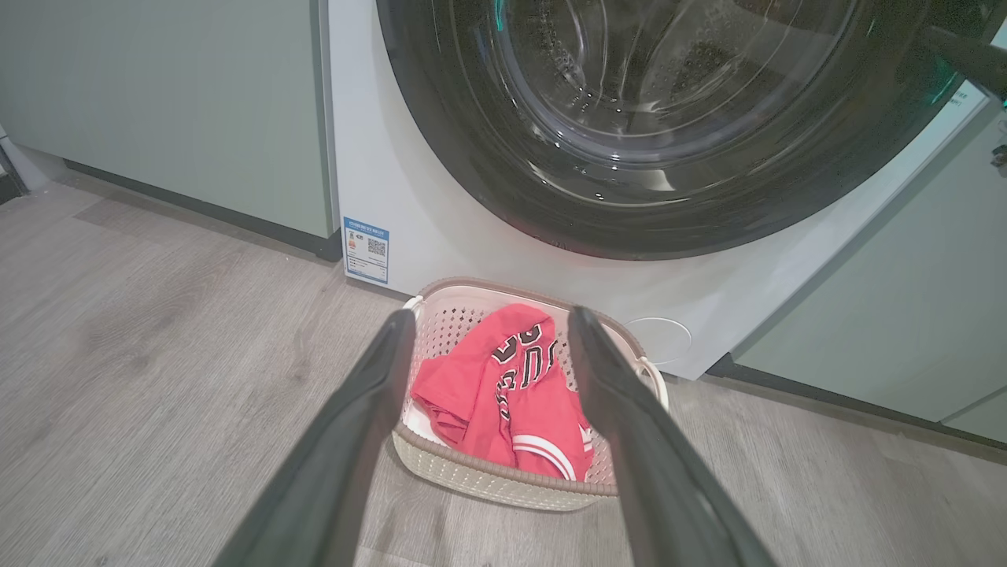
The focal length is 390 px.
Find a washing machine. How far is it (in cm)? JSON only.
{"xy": [627, 156], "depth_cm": 43.3}
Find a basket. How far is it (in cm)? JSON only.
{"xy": [456, 300], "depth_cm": 51.7}
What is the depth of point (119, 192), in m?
0.69
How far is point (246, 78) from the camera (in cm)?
44.3
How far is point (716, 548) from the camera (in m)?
0.05
